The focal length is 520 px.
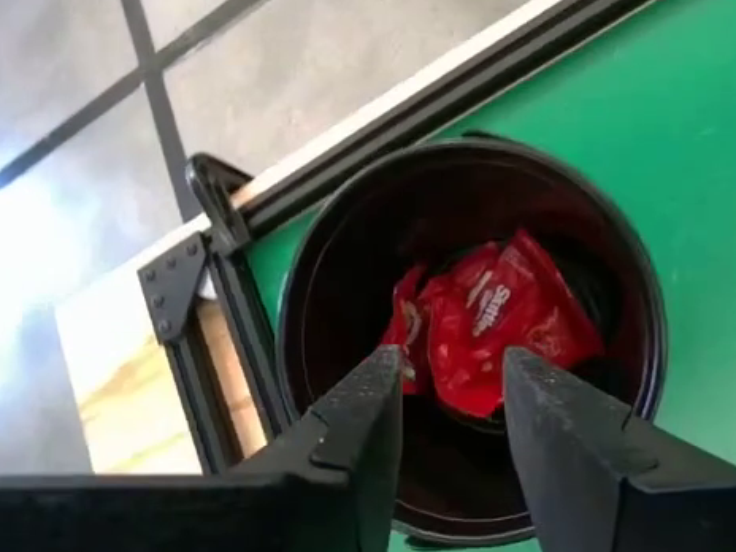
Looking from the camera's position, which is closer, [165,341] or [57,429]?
[165,341]

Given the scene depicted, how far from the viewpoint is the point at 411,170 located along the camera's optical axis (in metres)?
0.209

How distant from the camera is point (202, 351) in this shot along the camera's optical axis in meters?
0.368

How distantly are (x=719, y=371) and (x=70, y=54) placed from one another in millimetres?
2110

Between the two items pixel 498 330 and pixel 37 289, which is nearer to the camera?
pixel 498 330

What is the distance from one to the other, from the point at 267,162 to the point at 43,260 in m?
0.888

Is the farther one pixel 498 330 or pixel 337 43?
pixel 337 43

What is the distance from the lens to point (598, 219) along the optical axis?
0.582ft

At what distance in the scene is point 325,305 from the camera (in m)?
0.233

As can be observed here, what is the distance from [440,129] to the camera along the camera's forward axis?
1.048 ft

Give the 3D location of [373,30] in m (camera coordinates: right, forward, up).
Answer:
(0.017, 1.310, 0.625)

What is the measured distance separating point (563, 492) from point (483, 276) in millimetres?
208

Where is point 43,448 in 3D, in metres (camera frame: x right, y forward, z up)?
(-0.994, 1.645, -0.530)

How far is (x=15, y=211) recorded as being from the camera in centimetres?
183.0

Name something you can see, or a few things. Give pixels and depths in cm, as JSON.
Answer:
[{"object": "black bowl", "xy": [636, 291], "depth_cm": 17.2}]

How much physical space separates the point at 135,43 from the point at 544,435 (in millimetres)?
1923

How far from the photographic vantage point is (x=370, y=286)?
0.829ft

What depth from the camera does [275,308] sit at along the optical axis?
1.159 ft
